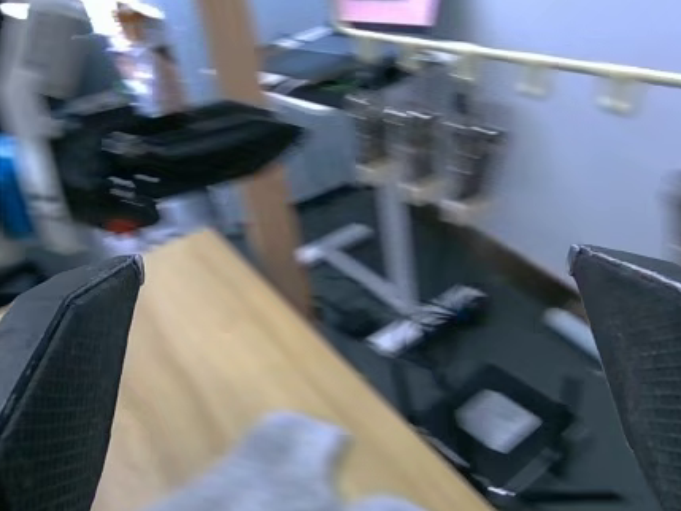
Q1. Which is nearer in depth, the spot at pixel <56, 173> or the spot at pixel <278, 451>?
A1. spot at pixel <56, 173>

Q2. Which is nearer in depth, the spot at pixel <269, 153> or the spot at pixel <65, 407>?
A2. spot at pixel <65, 407>

Q3. Which is nearer in depth, the spot at pixel <123, 184> or the spot at pixel <57, 497>?
A3. spot at pixel <57, 497>

Q4. distance camera the spot at pixel <15, 157>
Answer in cm.
A4. 26.9

Q5. dist the spot at pixel <57, 497> to the spot at pixel <278, 451>? Answer in cm.
A5. 36.7

Q6. Estimate, in the real 3D scene, the distance from the spot at pixel <56, 173> to the spot at pixel <269, 153>. Answer in cm.
A6. 9.5

Q7. Measure how far the spot at pixel <15, 157> and the spot at pixel <65, 407> are from each other. Answer in cm.
A7. 23.5

